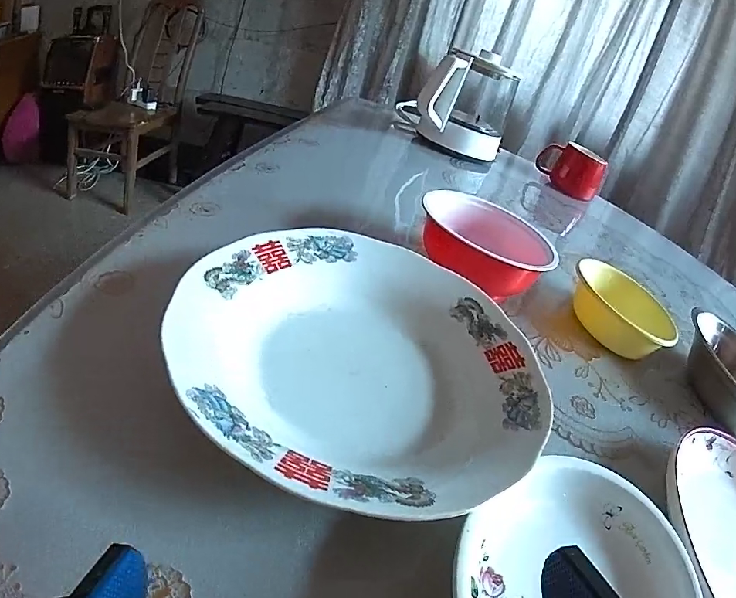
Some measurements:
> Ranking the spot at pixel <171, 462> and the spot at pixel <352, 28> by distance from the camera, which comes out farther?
The spot at pixel <352, 28>
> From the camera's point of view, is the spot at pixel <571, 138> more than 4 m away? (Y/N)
N
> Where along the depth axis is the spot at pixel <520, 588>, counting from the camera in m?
0.17 m
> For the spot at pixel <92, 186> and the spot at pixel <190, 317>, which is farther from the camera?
The spot at pixel <92, 186>
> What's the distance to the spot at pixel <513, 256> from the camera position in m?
0.40 m
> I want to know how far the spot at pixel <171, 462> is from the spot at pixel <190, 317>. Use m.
0.07 m
